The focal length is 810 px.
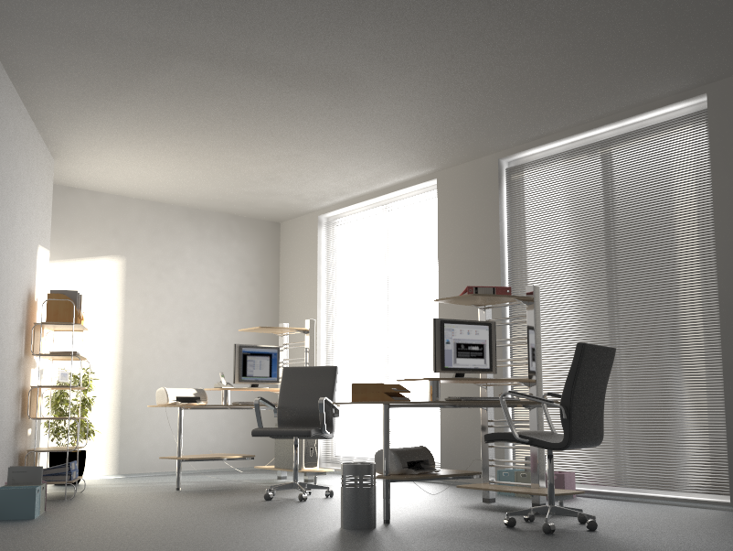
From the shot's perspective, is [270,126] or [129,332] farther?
[129,332]

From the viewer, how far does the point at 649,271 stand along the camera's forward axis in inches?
240

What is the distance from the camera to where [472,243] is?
24.6 ft

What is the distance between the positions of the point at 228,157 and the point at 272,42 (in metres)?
2.47

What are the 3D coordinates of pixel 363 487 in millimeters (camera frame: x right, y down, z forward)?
(-18, 1221, 4639)

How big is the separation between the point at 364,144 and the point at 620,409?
3102 millimetres

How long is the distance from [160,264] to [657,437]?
5.60 m

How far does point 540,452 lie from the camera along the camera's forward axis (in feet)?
18.4

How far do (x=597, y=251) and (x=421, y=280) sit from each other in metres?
2.10

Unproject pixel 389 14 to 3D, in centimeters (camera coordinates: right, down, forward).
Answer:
(14, -154, 483)

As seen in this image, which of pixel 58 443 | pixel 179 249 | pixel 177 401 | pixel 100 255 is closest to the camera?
pixel 177 401

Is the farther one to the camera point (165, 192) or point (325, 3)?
point (165, 192)

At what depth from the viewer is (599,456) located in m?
6.26

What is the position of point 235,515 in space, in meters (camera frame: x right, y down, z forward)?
(-0.86, 1.57, 5.26)

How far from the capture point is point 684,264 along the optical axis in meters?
5.89

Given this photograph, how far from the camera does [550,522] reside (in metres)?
4.85

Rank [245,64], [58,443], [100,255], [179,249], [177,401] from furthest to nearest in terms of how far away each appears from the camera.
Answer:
[179,249]
[100,255]
[58,443]
[177,401]
[245,64]

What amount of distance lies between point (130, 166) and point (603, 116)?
4.36 metres

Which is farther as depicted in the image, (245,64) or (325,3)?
(245,64)

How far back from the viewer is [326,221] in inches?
377

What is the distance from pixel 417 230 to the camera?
8.21 metres

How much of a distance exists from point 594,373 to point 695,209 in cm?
195

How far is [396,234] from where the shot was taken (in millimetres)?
8647
